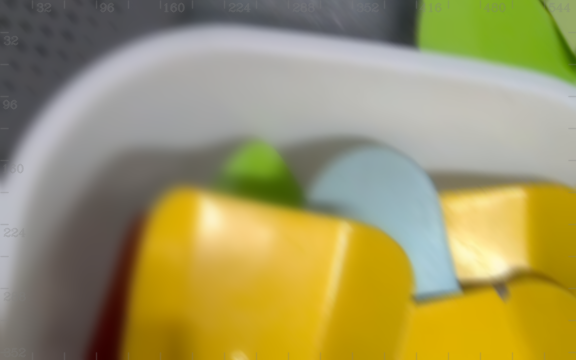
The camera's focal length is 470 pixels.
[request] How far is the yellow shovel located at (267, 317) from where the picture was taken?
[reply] Close to 114 millimetres.
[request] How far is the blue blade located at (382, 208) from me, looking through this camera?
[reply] 138 millimetres or so.
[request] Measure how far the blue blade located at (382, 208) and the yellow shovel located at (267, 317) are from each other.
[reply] Around 44 millimetres, point to point.
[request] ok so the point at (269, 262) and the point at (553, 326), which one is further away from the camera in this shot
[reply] The point at (553, 326) is more distant.
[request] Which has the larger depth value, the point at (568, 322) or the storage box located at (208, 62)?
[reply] I think the point at (568, 322).
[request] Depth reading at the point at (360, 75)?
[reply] The depth is 118 millimetres.
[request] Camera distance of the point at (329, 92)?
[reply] Close to 121 millimetres.
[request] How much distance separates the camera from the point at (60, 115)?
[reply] 86 millimetres or so.
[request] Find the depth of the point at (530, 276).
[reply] I'd estimate 152 millimetres.
